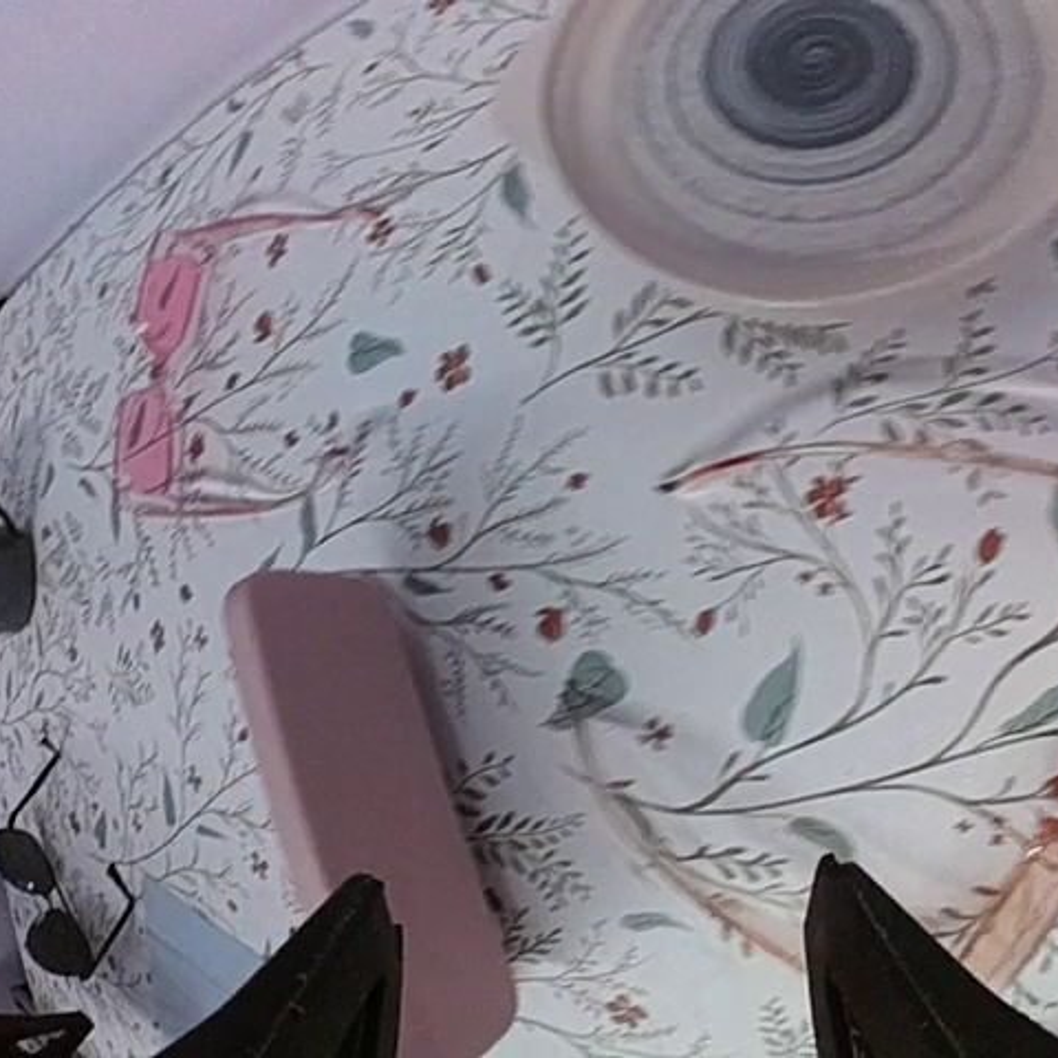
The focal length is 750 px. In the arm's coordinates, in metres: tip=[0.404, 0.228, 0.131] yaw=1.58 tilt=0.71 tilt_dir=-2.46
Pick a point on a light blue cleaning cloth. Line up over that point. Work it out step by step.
Light blue cleaning cloth: pixel (199, 964)
Where the gripper would land: (805, 744)
Offset right in the picture ~ -0.326 m
Offset up in the picture ~ -0.166 m
Picture right, in the arm's axes = (cos(yaw), sin(yaw)) = (cos(1.58), sin(1.58)) = (-0.009, 1.000)
Picture up, in the arm's axes = (-sin(yaw), cos(yaw)) = (-1.000, -0.009)
Move = offset right * picture right + offset up * picture up = -0.326 * (-0.009, 1.000) + (-0.166) * (-1.000, -0.009) = (0.169, -0.325) m
Target = tip + move = (0.404, 0.228) + (0.169, -0.325) = (0.573, -0.097) m
Distance to move = sqrt(0.169**2 + (-0.325)**2) = 0.366 m
Lined up before moving (within 0.02 m)? 0.366 >= 0.02, so no
